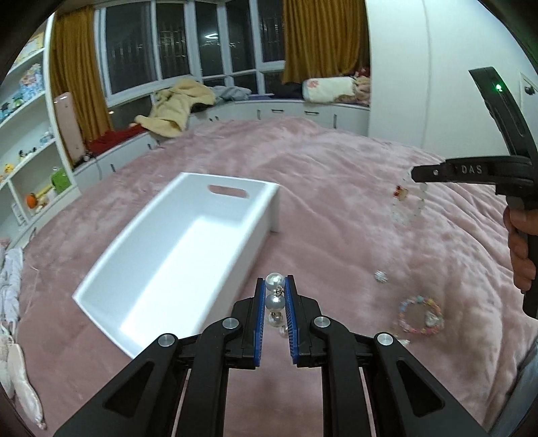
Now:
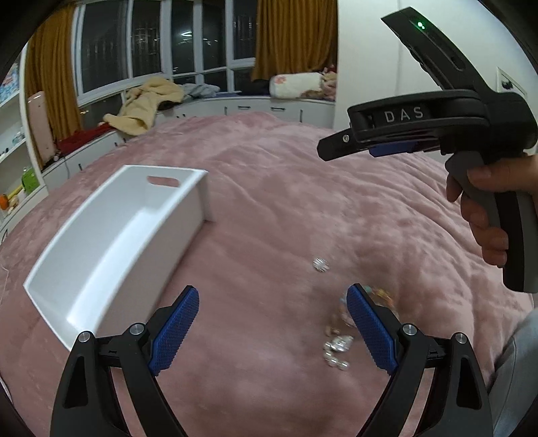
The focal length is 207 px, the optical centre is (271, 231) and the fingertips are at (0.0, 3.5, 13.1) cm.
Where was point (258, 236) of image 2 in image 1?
[323, 248]
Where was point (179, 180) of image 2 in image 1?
[247, 191]
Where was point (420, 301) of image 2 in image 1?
[460, 309]
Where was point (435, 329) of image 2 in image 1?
[471, 335]
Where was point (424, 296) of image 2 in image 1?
[463, 305]
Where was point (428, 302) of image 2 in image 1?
[466, 310]
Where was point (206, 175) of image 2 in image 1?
[279, 189]
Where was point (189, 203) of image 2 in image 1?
[263, 216]
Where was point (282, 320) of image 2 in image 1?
[351, 326]
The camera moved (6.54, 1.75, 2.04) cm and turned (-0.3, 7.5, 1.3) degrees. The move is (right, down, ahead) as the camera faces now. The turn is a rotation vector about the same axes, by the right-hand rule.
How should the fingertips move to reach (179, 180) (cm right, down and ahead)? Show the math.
In image 1: (247, 191)
Lens distortion: too large to triangulate
Depth ≈ 30.5 cm
Right of the camera ≈ -14.9 cm
Down from the camera ≈ -8.4 cm
Offset = (right, down, depth) - fingertips = (-14.9, -8.4, 30.5) - (0.0, 3.5, 13.1) = (-14.9, -11.9, 17.4) cm
Would closing now pinch that exact spot? no
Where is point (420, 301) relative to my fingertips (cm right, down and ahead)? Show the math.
In image 1: (460, 309)
Lens distortion: too large to triangulate
Depth ≈ 22.6 cm
Right of the camera ≈ 21.2 cm
Down from the camera ≈ 9.9 cm
Offset = (right, down, depth) - fingertips = (21.2, 9.9, 22.6) - (0.0, 3.5, 13.1) = (21.2, 6.4, 9.5) cm
Would closing now pinch that exact spot? no
